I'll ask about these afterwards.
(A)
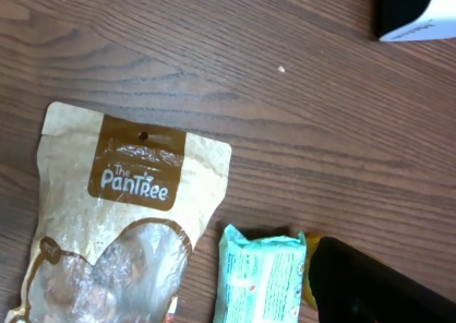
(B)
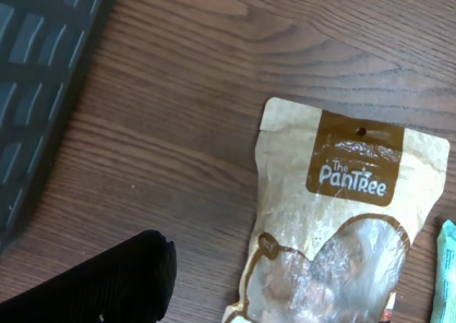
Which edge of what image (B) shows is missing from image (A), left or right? Left.
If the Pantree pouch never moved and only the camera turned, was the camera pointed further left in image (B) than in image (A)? Yes.
